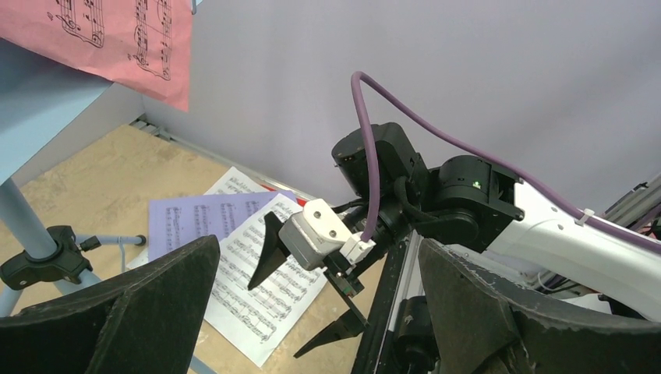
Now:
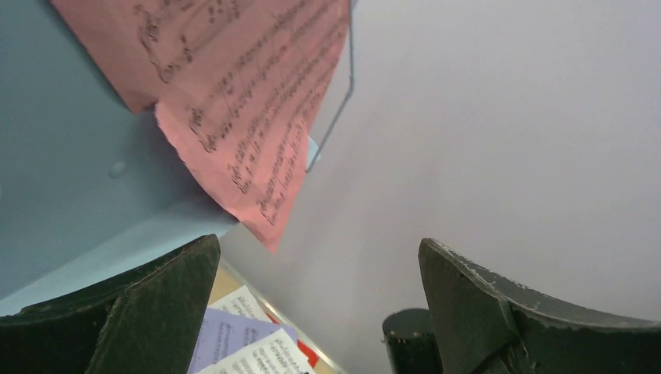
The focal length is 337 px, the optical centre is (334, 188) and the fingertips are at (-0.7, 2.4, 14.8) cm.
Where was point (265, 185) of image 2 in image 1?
[130, 34]
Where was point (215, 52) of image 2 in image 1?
out of view
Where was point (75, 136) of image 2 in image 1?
out of view
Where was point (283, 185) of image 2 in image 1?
[162, 33]
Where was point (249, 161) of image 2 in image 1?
[86, 7]
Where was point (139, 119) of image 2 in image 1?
out of view
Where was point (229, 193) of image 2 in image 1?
[73, 49]
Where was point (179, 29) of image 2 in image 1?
out of view
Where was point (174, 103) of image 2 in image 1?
out of view
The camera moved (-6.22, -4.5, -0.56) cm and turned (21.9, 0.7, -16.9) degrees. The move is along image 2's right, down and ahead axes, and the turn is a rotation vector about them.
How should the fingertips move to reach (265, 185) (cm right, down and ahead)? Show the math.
Same point in image 1: (130, 34)
Lens distortion: small
With the camera's turn undone = (130, 34) rotated by (-21.9, -0.7, 16.9) degrees = (179, 124)
Shift in x = 179 - 265 = -86 px
Pixels from centre = 179 - 334 = -155 px
Depth = (focal length · move right - pixels from centre · move ahead) / shift = (337 · (-6.22) - (-155) · (-0.56)) / (-86) = (-2096.14 - 86.8) / (-86) = -2182.94 / (-86) = 25.4 cm
Right of the camera = (x - centre x) · depth / focal length = (265 - 334) · 25.4 / 337 = -5.2 cm
Down from the camera = (y - centre y) · depth / focal length = (185 - 188) · 25.4 / 337 = -0.2 cm
Offset = (right, down, depth) - fingertips = (-5.2, -0.2, 25.4) - (-0.7, 2.4, 14.8) = (-4.5, -2.6, 10.6) cm
Between the fingers? no
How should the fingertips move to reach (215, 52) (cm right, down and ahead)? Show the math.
Same point in image 1: out of view, so can't triangulate
Estimated depth ≈ 16.9 cm
Right of the camera = (x - centre x) · depth / focal length = (215 - 334) · 16.9 / 337 = -6.0 cm
Down from the camera = (y - centre y) · depth / focal length = (52 - 188) · 16.9 / 337 = -6.8 cm
Offset = (right, down, depth) - fingertips = (-6.0, -6.8, 16.9) - (-0.7, 2.4, 14.8) = (-5.3, -9.2, 2.1) cm
Between the fingers? no
